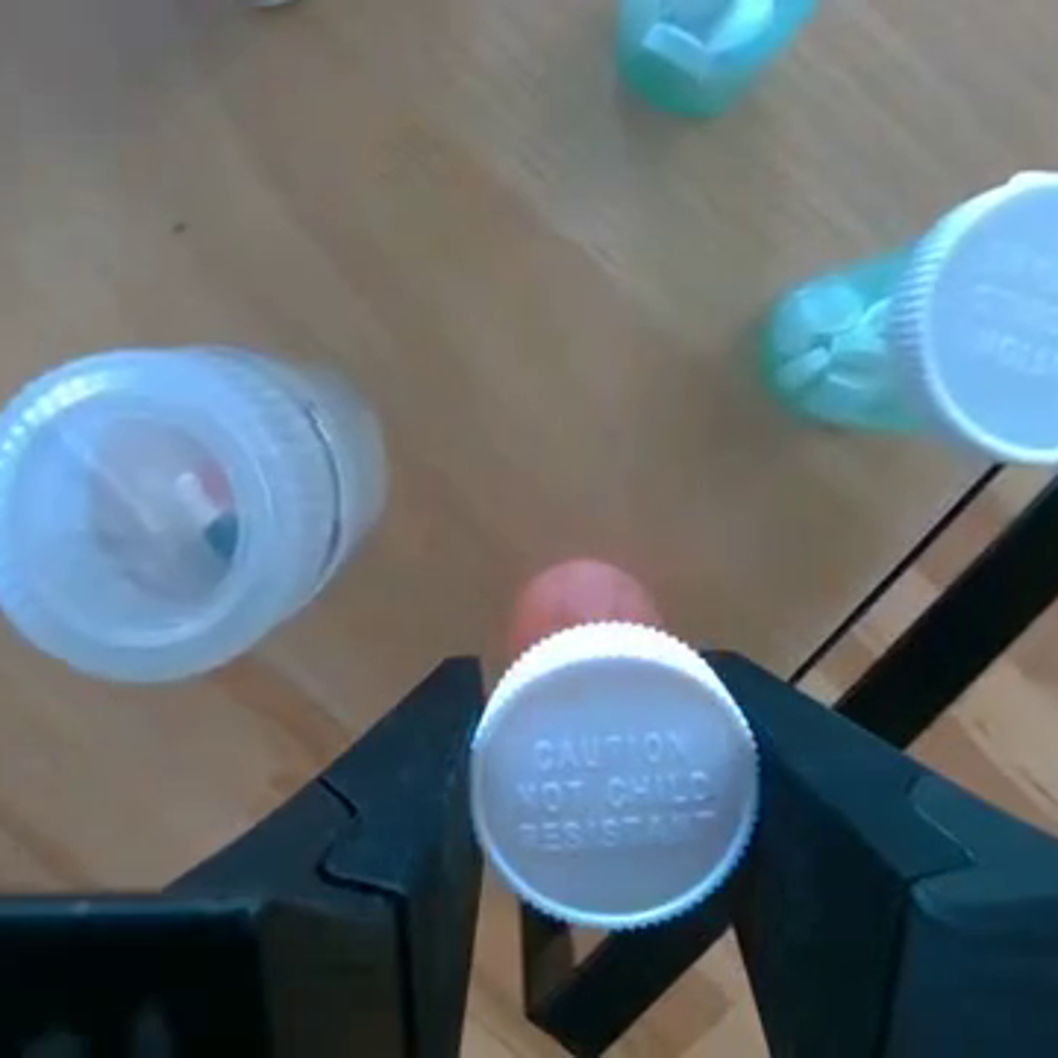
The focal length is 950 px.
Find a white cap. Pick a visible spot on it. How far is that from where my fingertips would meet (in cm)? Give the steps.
Where the fingertips would meet: pixel (601, 695), depth ≈ 10.9 cm
White cap: pixel (612, 747), depth ≈ 8.3 cm
Forward = object depth - fingertip depth = 8.3 - 10.9 = -2.6 cm
Right of the fingertips ≈ -0.2 cm
Down from the fingertips ≈ 0.0 cm
Distance = √(forward² + right² + down²) = √((-2.6)² + (-0.2)² + 0.0²) = 2.6 cm
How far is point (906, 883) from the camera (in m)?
0.060
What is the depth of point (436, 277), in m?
0.144
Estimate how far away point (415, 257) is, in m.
0.144
